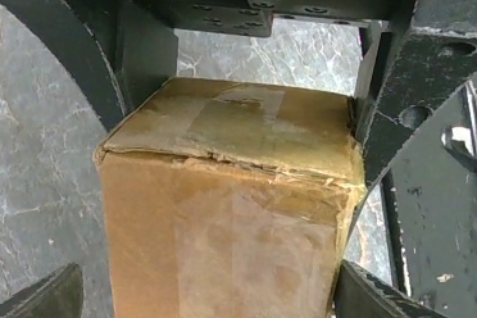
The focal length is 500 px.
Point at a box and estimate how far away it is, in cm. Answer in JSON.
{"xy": [234, 181], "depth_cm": 13.3}
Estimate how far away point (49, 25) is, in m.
0.13
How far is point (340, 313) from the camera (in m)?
0.14
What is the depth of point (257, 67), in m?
0.34
